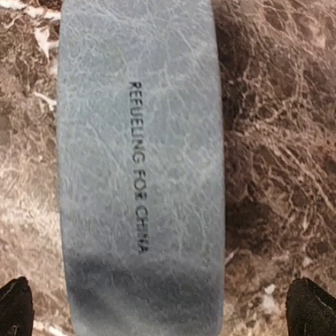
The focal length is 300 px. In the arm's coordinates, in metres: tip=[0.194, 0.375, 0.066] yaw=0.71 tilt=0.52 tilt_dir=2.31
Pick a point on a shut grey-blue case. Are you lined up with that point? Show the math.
Shut grey-blue case: at (141, 156)
Where the gripper would land: (160, 282)
Gap right in the picture ≈ -0.007 m
Gap up in the picture ≈ 0.050 m
Picture right, in the arm's axes = (cos(yaw), sin(yaw)) = (cos(0.71), sin(0.71)) = (0.758, 0.652)
Picture up, in the arm's axes = (-sin(yaw), cos(yaw)) = (-0.652, 0.758)
Move = gap right * picture right + gap up * picture up = -0.007 * (0.758, 0.652) + 0.050 * (-0.652, 0.758) = (-0.038, 0.033) m
New position = tip + move = (0.194, 0.375) + (-0.038, 0.033) = (0.156, 0.408) m
Distance to move = sqrt((-0.038)^2 + 0.033^2) = 0.050 m
Lined up (within 0.02 m)? 0.050 >= 0.02, so no
